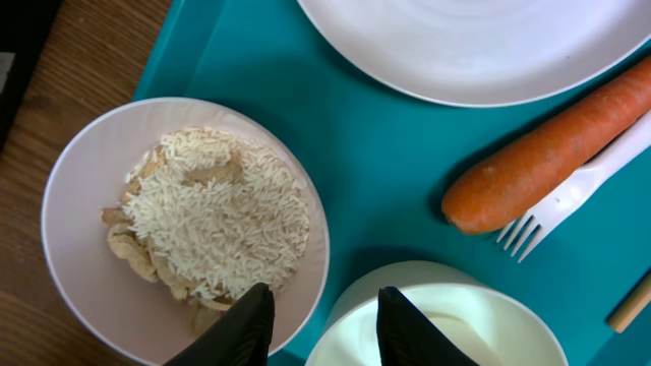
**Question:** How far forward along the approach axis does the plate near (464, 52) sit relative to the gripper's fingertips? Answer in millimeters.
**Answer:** 97 millimeters

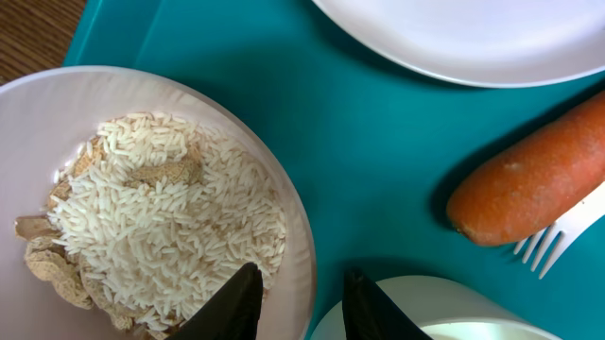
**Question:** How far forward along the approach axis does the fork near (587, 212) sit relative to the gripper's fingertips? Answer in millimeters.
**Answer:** 36 millimeters

